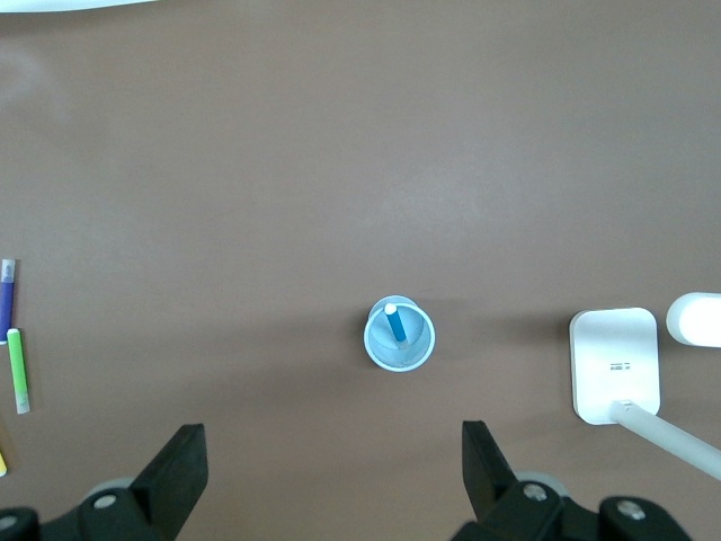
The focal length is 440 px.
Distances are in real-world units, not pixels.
The distance from point <273, 372> to point <446, 49> is 54.2 centimetres.
The direct distance between point <473, 103> and point <655, 180> works out to 28.6 centimetres.
Measured point to point, point <149, 408> and point <214, 275> are 23.4 centimetres apart.
Measured from the camera, point <273, 372> is 66.2 centimetres away.
